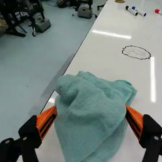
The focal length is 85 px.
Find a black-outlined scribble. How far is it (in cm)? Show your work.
Pixel: (136, 52)
Opposite edges: (122, 49), (150, 55)
Span in the image = √((150 - 122)² + (55 - 49)²) = 29 px
Real span ≈ 10.5 cm
Distance from the camera = focal length · real span / span in the image = 85 · 10.5 / 29 = 30.8 cm
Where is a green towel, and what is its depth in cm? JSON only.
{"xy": [93, 119], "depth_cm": 13.4}
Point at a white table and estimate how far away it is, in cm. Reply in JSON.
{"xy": [96, 53], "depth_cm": 31.5}
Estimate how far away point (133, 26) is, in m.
0.425
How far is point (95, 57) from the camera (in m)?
0.306
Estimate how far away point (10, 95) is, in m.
1.093
